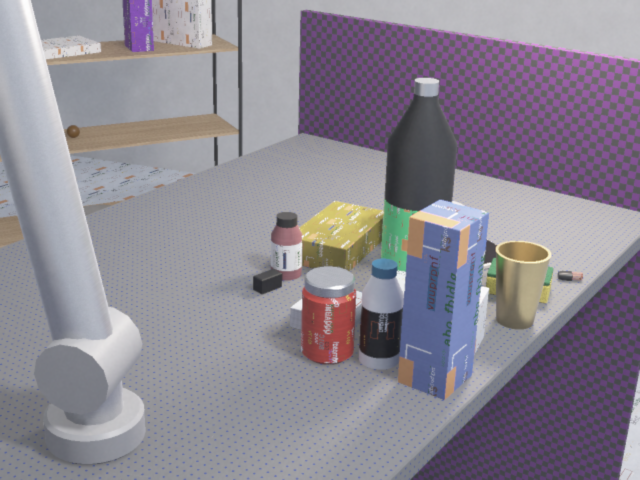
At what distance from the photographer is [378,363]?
1120 millimetres

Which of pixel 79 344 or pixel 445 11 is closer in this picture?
pixel 79 344

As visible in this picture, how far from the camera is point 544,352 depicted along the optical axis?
182.7cm

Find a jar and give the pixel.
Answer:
(328, 315)

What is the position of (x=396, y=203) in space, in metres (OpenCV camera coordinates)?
(0.097, -0.046, 1.187)

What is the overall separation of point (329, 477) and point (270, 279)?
16.34 inches

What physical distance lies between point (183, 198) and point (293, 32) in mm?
2341

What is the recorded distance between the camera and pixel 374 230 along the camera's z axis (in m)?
1.435

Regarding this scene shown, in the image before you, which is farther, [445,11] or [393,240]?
[445,11]

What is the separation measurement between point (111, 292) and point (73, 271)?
0.413 metres

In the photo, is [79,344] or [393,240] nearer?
[79,344]

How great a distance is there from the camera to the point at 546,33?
351.9cm

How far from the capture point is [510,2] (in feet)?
11.543

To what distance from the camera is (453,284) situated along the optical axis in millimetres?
1008

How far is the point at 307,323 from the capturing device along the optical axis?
1114 millimetres

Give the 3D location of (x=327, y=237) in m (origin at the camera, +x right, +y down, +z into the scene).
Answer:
(0.011, -0.004, 1.380)

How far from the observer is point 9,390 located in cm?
105.9

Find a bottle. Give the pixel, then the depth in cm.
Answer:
[286, 246], 131.8 cm

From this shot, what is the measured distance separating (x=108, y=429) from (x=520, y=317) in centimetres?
55.5
